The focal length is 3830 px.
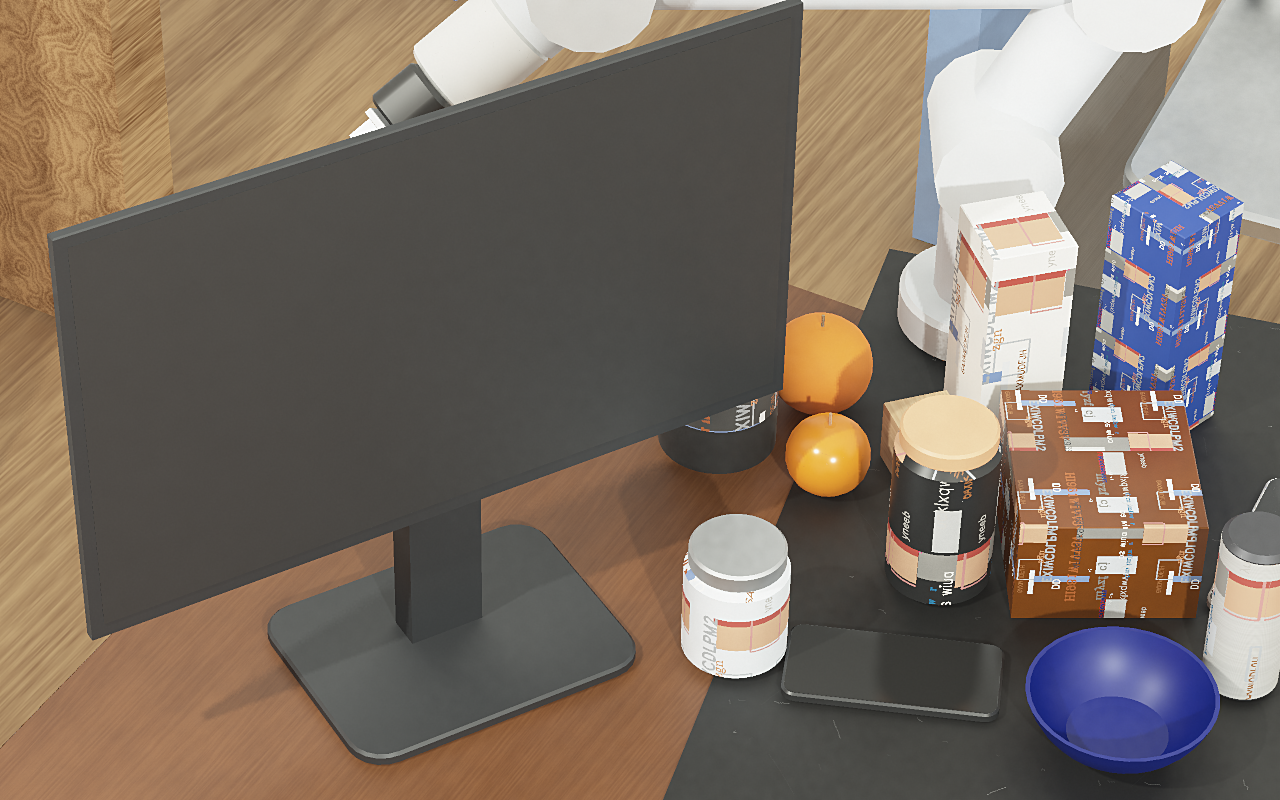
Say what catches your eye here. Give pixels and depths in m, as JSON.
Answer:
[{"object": "phone", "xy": [893, 673], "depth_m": 2.644}, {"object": "jar", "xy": [943, 500], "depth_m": 2.640}]

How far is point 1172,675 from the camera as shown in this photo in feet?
8.612

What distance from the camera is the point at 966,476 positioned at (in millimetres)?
2631

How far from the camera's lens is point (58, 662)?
3.999 metres

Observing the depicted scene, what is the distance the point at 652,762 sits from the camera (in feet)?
8.487

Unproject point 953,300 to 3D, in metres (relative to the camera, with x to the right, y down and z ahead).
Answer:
(0.229, -0.073, 2.805)

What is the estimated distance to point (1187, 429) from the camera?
2731 mm

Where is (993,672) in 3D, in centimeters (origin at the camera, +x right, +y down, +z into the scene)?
(24.4, 18.8, 264.6)

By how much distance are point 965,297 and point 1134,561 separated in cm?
24.2

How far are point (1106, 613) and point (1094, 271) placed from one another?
1626mm

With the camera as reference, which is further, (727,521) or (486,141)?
(727,521)

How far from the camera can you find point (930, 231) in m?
4.566

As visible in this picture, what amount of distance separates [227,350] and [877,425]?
0.639 meters

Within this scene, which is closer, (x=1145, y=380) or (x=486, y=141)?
(x=486, y=141)

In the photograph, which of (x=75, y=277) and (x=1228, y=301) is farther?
(x=1228, y=301)

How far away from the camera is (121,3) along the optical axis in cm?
411.7

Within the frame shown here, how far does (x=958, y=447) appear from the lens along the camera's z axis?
2627 mm

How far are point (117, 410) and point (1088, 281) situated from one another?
6.815 ft
